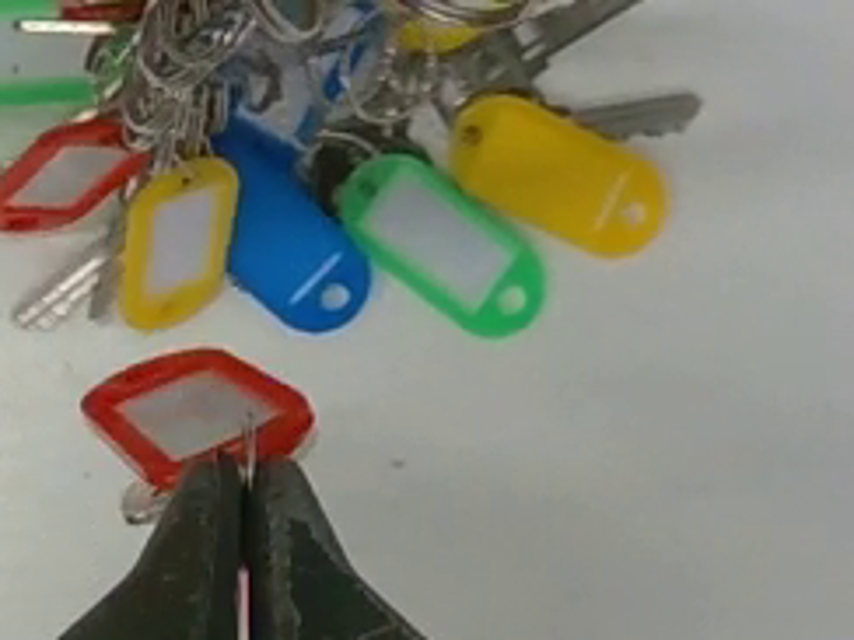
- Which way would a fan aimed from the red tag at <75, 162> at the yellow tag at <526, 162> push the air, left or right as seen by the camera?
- Right
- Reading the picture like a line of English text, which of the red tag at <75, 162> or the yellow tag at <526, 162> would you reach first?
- The red tag
